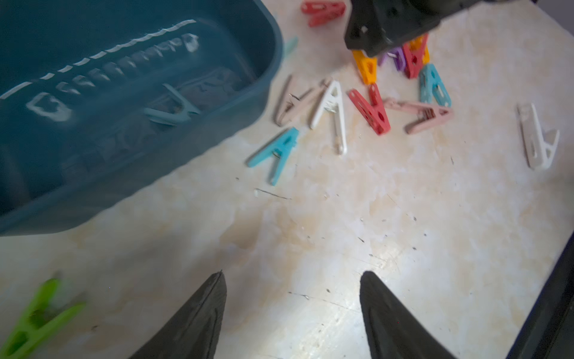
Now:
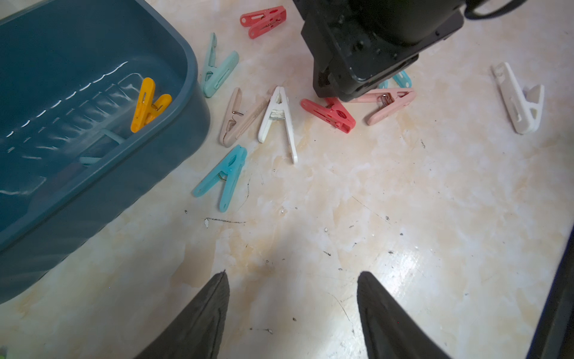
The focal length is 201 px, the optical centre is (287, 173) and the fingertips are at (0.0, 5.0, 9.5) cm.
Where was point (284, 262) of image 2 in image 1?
[323, 240]
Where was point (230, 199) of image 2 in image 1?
[279, 175]
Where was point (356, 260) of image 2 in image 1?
[385, 250]
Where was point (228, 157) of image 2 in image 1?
[283, 136]
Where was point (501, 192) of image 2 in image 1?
[509, 215]
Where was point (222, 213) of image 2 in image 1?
[271, 187]
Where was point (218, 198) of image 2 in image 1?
[269, 172]
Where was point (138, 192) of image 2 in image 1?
[195, 153]
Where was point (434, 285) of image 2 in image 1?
[446, 281]
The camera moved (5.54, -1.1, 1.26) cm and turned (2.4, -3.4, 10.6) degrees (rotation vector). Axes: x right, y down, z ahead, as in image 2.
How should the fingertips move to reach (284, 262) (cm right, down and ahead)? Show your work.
In image 1: (323, 240)
Lens distortion: small
Corrected for the turn = (323, 240) rotated by (-2.4, 3.4, -10.6) degrees = (349, 241)
Disparity in x = 349 - 284 = 65 px
Pixels from centre = 349 - 287 = 62 px
Depth = (focal length * move right - pixels from centre * move ahead) / disparity = (201 * 5.54 - 62 * 1.26) / 65 = (1113.54 - 78.12) / 65 = 1035.42 / 65 = 15.9 cm
Right of the camera ≈ -0.3 cm
Down from the camera ≈ 6.6 cm
Offset = (right, down, depth) - fingertips = (-0.3, 6.6, 15.9) - (0.0, 5.0, 9.5) = (-0.3, 1.6, 6.4) cm
Would the fingertips close on that exact spot? no
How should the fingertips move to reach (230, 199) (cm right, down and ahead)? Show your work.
In image 1: (279, 175)
Lens distortion: small
Corrected for the turn = (279, 175) rotated by (-2.4, 3.4, -10.6) degrees = (292, 184)
Disparity in x = 292 - 230 = 62 px
Pixels from centre = 292 - 287 = 5 px
Depth = (focal length * move right - pixels from centre * move ahead) / disparity = (201 * 5.54 - 5 * 1.26) / 62 = (1113.54 - 6.3) / 62 = 1107.24 / 62 = 17.9 cm
Right of the camera ≈ -5.2 cm
Down from the camera ≈ 2.1 cm
Offset = (right, down, depth) - fingertips = (-5.2, 2.1, 17.9) - (0.0, 5.0, 9.5) = (-5.2, -2.9, 8.4) cm
Would the fingertips close on that exact spot? no
